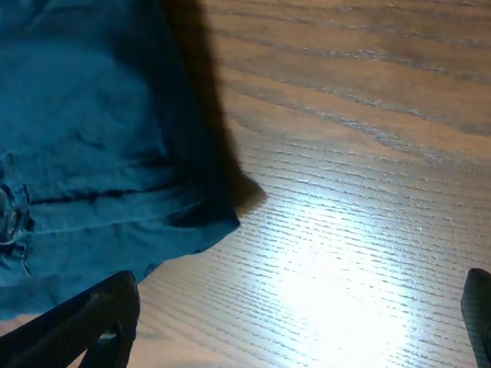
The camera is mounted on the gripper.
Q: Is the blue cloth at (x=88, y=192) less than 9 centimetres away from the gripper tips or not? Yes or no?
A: no
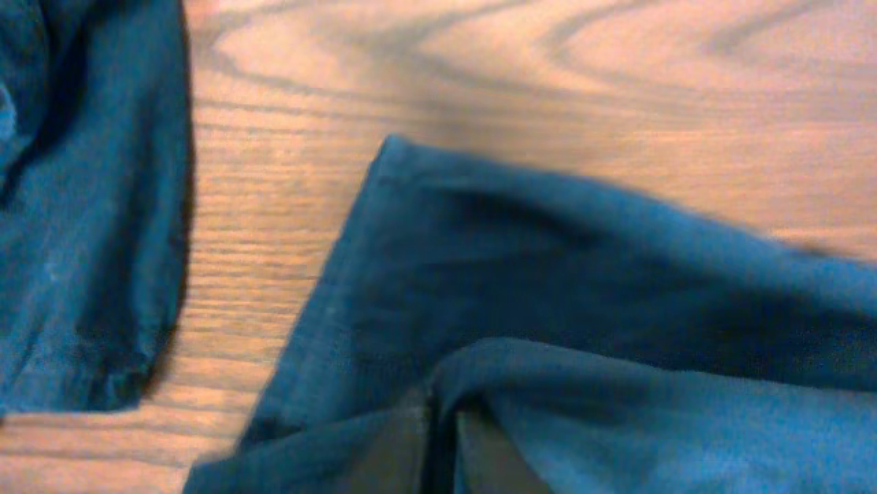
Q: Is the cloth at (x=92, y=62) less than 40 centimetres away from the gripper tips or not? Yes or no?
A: yes
